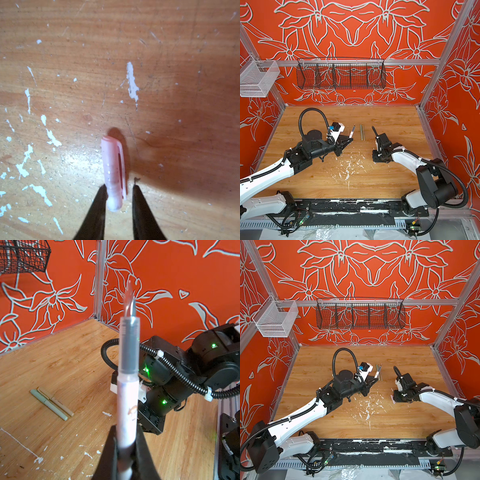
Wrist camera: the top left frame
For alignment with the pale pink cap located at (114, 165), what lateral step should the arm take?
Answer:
0.3 cm left
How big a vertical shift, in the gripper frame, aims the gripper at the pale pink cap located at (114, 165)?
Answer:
0.6 cm up
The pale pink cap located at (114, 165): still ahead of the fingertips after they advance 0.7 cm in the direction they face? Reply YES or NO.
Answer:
YES
